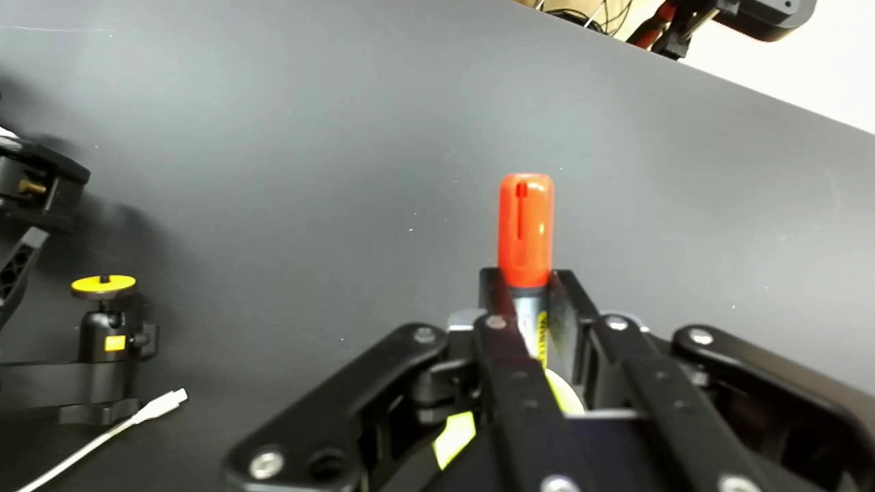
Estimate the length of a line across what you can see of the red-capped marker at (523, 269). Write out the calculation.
True size: about 1.7 cm
Edge pixels: (501, 269), (551, 270)
Apparent size = sqrt((551 - 501)^2 + (270 - 269)^2) = 50 px
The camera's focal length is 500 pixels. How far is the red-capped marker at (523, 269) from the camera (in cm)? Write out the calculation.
Depth = focal length * true size / apparent size = 500 * 1.7 / 50 = 17.0 cm
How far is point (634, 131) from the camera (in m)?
0.415
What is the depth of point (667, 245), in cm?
40.3
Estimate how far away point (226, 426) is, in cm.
35.0
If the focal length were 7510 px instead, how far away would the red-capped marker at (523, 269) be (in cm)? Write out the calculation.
Depth = focal length * true size / apparent size = 7510 * 1.7 / 50 = 255.3 cm
